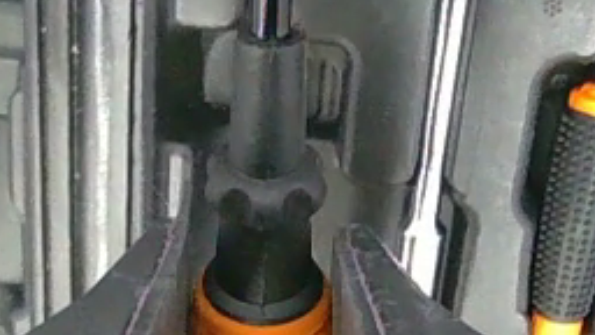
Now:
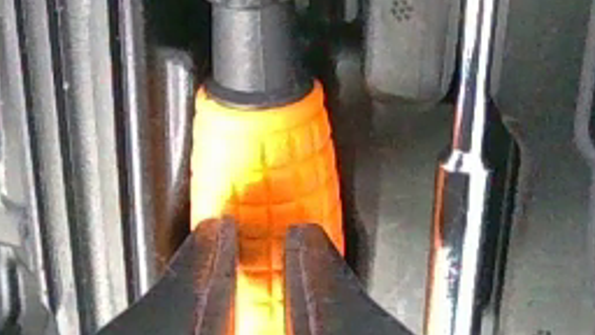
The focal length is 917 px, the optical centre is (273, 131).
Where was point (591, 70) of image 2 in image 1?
[522, 157]
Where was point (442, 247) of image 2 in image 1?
hidden
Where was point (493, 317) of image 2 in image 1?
out of view
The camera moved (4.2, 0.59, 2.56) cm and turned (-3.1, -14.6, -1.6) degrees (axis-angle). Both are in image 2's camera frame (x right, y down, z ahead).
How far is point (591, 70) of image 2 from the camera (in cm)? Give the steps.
Same point in image 1: (522, 157)
Lens distortion: small
Without the rotation = (522, 157) rotated by (3.1, 14.6, 1.6) degrees = (798, 118)
Parallax in x = 798 - 591 = 207 px
Pixels from centre = 798 - 273 = 525 px
Depth = (focal length * move right - pixels from centre * move ahead) / parallax = (917 * 4.2 - 525 * 2.56) / 207 = (3851.4 - 1344) / 207 = 2507.4 / 207 = 12.1 cm
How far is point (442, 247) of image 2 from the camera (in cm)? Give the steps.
Same point in image 1: hidden, so can't triangulate
Estimated depth ~ 13.9 cm
